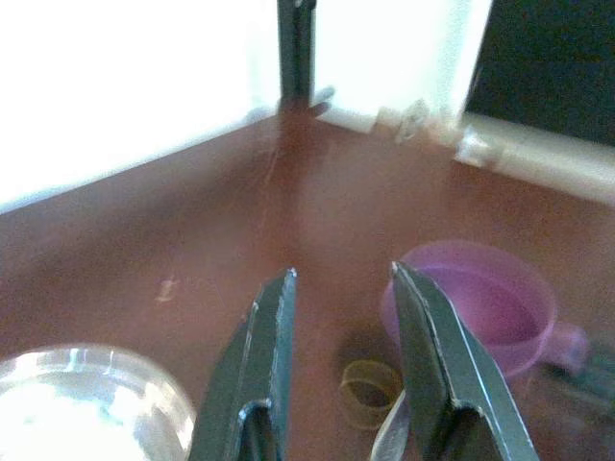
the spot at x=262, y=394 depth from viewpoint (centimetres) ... 6.7
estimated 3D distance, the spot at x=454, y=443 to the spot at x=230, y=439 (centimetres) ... 3.9
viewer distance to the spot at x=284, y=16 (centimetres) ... 74.0
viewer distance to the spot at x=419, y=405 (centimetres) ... 7.8
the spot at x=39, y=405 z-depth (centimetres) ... 25.0
